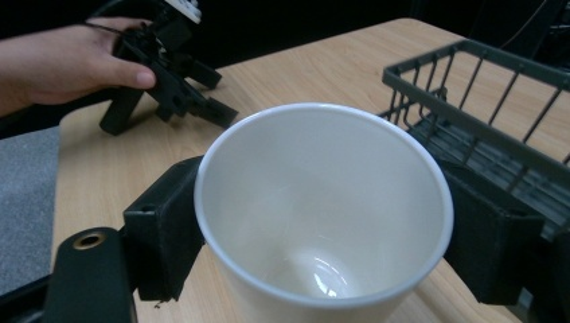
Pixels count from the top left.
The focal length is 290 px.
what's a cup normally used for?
holding drinks
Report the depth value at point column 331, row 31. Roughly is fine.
1055 mm.
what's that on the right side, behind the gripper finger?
It's a dark wire basket.
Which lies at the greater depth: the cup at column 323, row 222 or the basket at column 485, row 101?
The basket.
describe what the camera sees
A white cup sits between black gripper fingers over a wooden table, with a dark wire basket on the right and a hand holding a black device at the upper left.
